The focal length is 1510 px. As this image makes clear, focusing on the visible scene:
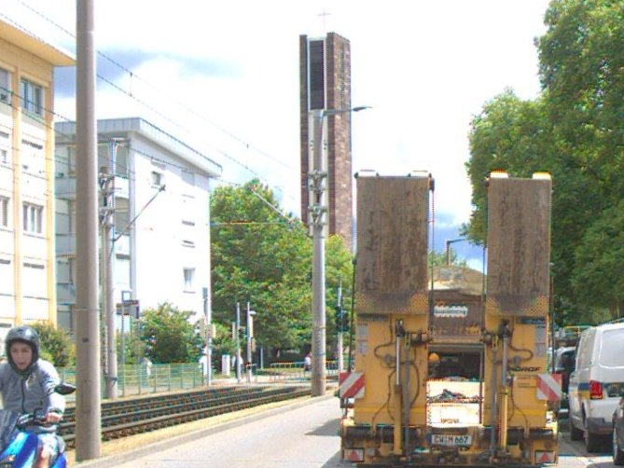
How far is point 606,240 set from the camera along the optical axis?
27541 millimetres

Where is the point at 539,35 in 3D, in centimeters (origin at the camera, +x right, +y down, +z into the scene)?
(453, -377, 3001)

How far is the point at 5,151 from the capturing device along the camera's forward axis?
222 feet

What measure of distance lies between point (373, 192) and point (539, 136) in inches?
579

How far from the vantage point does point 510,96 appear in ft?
105

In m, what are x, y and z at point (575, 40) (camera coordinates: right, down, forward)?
(5.50, -3.86, 31.44)

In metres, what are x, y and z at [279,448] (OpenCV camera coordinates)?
(-0.51, 3.26, 24.00)

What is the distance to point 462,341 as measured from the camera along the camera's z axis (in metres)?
27.8

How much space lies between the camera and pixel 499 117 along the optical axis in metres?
30.8

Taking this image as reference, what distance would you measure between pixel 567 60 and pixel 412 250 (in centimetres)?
1359

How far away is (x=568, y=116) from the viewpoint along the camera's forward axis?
1179 inches

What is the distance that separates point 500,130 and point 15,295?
40.7 meters

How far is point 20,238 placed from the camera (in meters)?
67.7

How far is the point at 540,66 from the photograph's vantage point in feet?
100

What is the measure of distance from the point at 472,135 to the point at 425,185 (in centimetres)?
1513

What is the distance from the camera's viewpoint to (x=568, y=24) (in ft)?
96.8

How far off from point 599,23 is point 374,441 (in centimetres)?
1343
